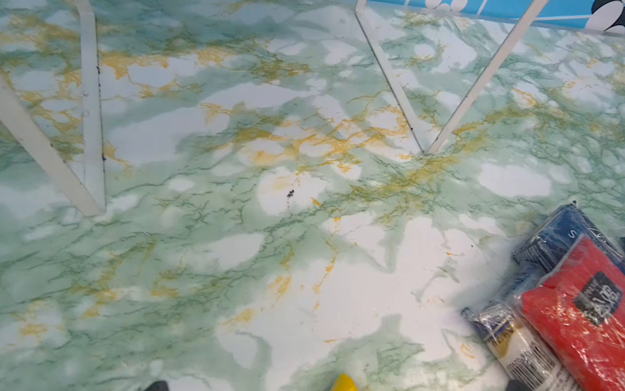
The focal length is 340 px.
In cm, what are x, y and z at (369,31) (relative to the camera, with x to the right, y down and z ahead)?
(6.9, -18.2, 40.0)

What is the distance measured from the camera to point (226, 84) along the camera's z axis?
12.91 inches

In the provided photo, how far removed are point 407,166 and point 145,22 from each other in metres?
0.289

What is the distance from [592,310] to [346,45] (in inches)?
12.75

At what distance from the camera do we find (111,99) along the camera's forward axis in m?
0.299

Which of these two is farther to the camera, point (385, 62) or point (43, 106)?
point (385, 62)

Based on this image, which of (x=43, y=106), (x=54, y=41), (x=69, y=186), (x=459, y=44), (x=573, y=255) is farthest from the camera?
(x=459, y=44)

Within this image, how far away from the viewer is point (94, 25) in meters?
0.330

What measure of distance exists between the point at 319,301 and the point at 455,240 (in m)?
0.133

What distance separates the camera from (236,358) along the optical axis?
22.0cm

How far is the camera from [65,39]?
0.320 metres

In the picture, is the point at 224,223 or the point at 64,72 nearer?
the point at 224,223

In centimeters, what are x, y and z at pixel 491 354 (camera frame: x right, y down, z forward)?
(13.8, 11.4, 24.6)

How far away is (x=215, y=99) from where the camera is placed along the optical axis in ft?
1.041

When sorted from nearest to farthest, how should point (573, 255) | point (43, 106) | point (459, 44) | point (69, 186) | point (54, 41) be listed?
point (69, 186) → point (573, 255) → point (43, 106) → point (54, 41) → point (459, 44)

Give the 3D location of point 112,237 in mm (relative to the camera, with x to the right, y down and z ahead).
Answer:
(-139, 28, 245)

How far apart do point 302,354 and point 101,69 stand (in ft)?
0.931

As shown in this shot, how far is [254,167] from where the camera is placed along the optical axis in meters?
0.290

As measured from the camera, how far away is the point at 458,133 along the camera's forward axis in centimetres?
34.9

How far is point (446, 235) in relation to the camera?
288 millimetres

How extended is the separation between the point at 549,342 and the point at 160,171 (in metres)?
0.309

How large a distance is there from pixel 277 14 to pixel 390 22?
141mm

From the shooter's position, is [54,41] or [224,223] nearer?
[224,223]
